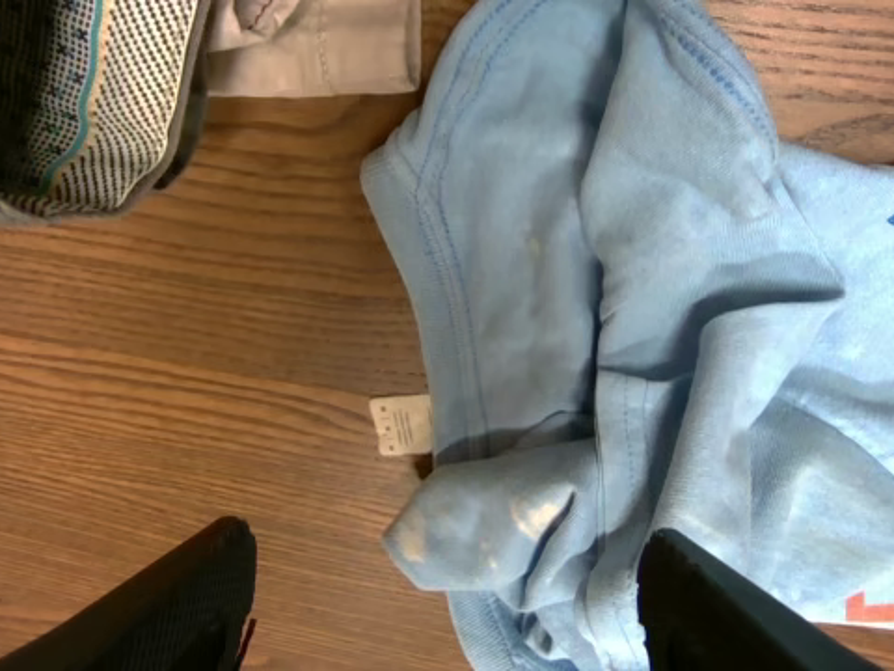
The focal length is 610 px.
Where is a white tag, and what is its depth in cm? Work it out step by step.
Position in the image: (401, 412)
Opposite edges: (374, 427), (430, 423)
Apparent span = sqrt((430 - 374)^2 + (427 - 423)^2) = 56 px
Real span: about 2.3 cm
Distance from the camera = focal length * real span / apparent span = 610 * 2.3 / 56 = 25.1 cm
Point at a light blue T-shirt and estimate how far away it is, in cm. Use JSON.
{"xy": [732, 310], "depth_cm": 19.0}
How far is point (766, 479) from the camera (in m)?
0.20
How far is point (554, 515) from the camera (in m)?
0.21
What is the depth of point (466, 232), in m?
0.21
